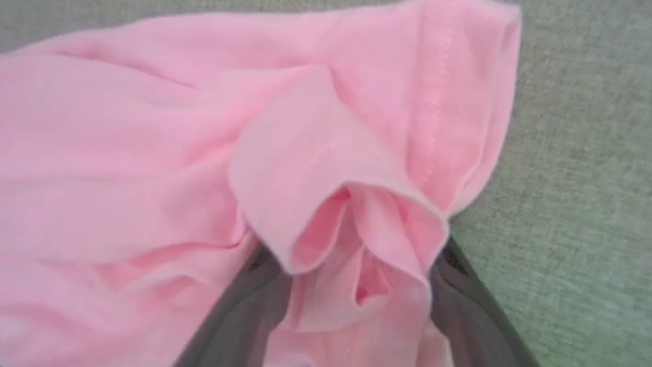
**Question:** Depth estimate for the spot at (337, 35), please.
**Answer:** 9.3 cm

**Question:** Tell me the distance from the camera to the spot at (113, 189).
**Answer:** 10.9 cm

**Question:** Which is the far one, the spot at (73, 133) or the spot at (526, 0)?
**Answer:** the spot at (73, 133)

**Question:** Kindly provide the distance between the spot at (416, 75) and the spot at (526, 0).
**Answer:** 3.0 cm

